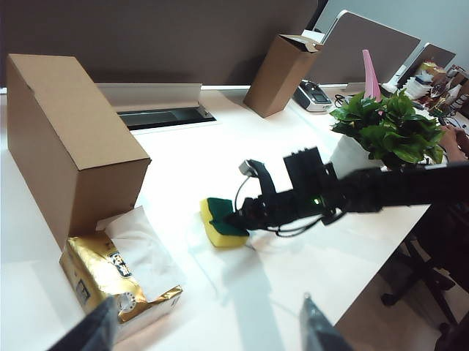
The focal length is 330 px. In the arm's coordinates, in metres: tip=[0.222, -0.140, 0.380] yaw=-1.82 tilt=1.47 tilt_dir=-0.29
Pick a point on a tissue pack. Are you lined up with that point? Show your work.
Tissue pack: pixel (121, 281)
Spot straight below the gripper: below the image
Offset right in the image ≈ -0.038 m
Offset up in the image ≈ 0.203 m
Image right, in the arm's axes = (cos(yaw), sin(yaw)) = (cos(-1.82), sin(-1.82)) = (-0.247, -0.969)
Image up, in the arm's axes = (-sin(yaw), cos(yaw)) = (0.969, -0.247)
Move = offset right · image right + offset up · image up = -0.038 · (-0.247, -0.969) + 0.203 · (0.969, -0.247) = (0.206, -0.013) m
New position = tip + move = (0.222, -0.140) + (0.206, -0.013) = (0.428, -0.153) m
Length of the move = √(0.206² + (-0.013)²) = 0.206 m
Lined up (within 0.02 m)? 0.206 ≥ 0.02, so no
